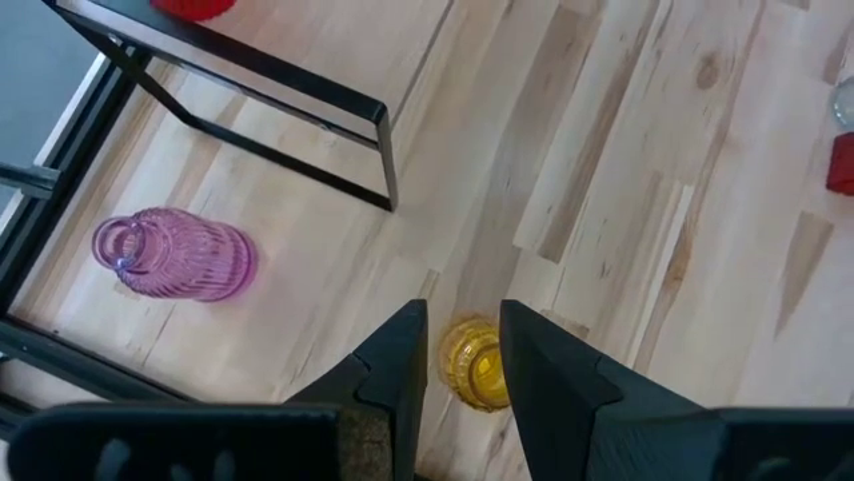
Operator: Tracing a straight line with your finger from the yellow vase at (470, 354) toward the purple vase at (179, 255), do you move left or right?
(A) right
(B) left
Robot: B
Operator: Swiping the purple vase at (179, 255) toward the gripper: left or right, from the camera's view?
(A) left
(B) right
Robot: B
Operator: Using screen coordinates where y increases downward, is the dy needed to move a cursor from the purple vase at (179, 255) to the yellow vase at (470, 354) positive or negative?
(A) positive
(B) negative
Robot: A
